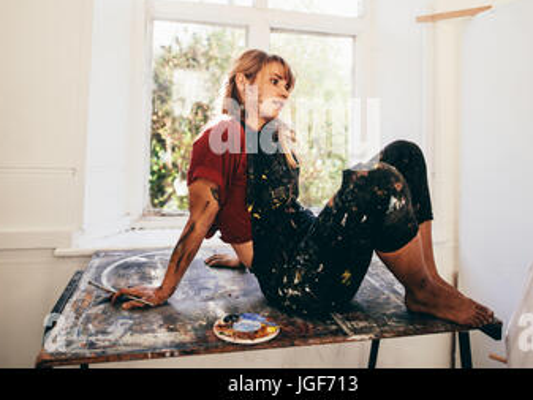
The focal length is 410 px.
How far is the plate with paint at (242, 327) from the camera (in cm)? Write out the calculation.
Edge pixels: (212, 329), (280, 329)
Real size ~ 17.0 cm
Size in the image = 280 - 212 = 68 px
Distance = focal length * real size / size in the image = 410 * 17.0 / 68 = 102.5 cm
